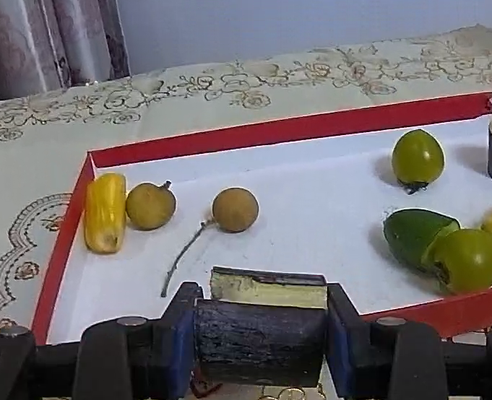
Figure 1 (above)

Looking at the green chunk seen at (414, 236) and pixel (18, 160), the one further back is pixel (18, 160).
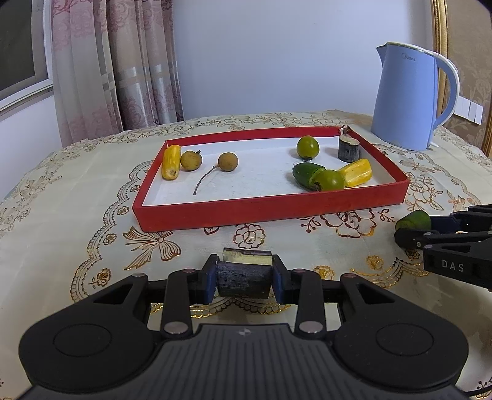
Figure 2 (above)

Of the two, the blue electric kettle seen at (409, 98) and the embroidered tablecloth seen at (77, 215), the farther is the blue electric kettle.
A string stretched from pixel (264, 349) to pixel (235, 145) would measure 34.5 cm.
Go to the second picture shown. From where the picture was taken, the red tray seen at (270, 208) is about 22.1 cm away.
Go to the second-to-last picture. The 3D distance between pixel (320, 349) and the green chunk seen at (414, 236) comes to 15.7 cm.
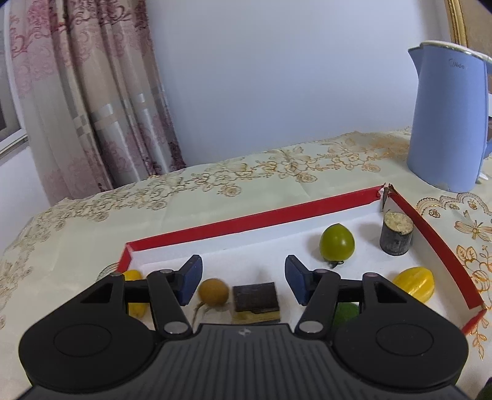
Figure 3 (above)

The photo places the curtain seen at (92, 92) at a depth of 55.9 cm.
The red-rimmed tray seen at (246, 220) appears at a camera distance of 24.2 cm.
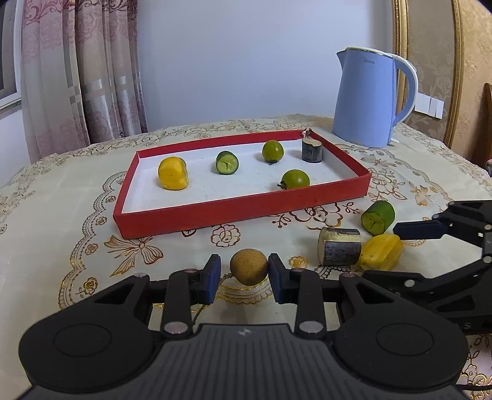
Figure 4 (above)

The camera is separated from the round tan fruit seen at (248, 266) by 13.7 cm.
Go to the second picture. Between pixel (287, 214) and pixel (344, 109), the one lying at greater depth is pixel (344, 109).
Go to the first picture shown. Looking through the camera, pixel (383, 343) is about 10.2 cm away.
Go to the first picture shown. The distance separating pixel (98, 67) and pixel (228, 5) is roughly 33.5 cm.
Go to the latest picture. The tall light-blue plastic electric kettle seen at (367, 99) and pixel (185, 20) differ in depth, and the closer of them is the tall light-blue plastic electric kettle seen at (367, 99).
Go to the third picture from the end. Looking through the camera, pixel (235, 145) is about 36.9 cm away.
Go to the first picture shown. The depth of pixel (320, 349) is 13.1 cm.
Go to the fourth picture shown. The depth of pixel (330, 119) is 63.3 cm.
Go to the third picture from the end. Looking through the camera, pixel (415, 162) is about 34.1 cm away.
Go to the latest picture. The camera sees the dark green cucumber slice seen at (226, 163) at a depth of 32.7 cm.
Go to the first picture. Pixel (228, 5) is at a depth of 118.2 cm.
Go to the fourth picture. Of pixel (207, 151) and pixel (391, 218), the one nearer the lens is pixel (391, 218).
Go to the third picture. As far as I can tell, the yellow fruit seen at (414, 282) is 14.0 cm from the camera.
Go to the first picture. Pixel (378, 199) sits 34.1 cm from the camera.
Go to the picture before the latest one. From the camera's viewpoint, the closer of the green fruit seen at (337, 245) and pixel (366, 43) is the green fruit seen at (337, 245).
